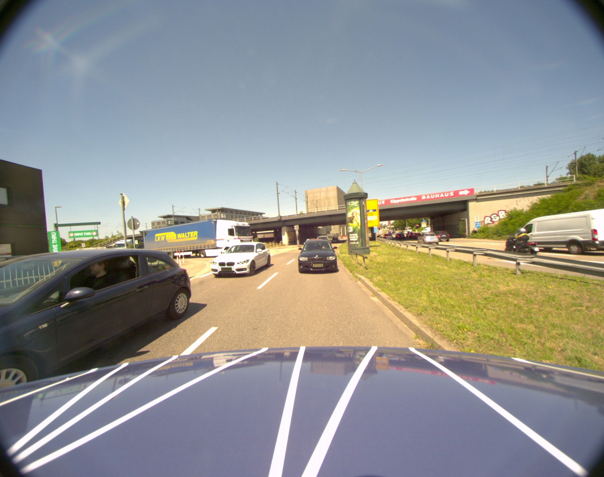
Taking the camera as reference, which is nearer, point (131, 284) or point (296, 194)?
point (131, 284)

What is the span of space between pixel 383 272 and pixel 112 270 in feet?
28.0

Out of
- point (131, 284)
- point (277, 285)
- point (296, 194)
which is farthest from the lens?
point (296, 194)

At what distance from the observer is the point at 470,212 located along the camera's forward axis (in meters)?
33.0

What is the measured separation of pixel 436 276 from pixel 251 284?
268 inches

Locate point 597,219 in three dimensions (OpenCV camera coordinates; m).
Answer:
(15.58, -1.12, 11.23)

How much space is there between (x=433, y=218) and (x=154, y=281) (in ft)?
227

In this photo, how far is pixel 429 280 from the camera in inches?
277

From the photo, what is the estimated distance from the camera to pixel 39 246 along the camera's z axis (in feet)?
46.8

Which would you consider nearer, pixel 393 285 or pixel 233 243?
pixel 393 285

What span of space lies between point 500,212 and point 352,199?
101 feet

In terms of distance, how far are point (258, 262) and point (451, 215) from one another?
151 feet

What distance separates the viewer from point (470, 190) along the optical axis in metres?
32.8

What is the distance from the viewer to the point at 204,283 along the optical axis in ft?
28.3

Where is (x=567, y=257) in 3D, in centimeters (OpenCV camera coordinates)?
(1510, 95, 1209)

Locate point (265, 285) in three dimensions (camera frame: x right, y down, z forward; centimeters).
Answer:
(-136, 163, 766)

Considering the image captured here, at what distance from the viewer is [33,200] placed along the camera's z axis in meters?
14.2

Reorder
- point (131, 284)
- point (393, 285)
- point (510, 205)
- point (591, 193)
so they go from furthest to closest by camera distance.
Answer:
point (510, 205)
point (591, 193)
point (393, 285)
point (131, 284)

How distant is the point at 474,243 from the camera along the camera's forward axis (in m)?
26.3

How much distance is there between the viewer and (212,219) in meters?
22.4

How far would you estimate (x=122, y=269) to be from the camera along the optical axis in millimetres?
3270

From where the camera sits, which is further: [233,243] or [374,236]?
[374,236]

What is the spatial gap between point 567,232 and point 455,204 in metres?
25.4
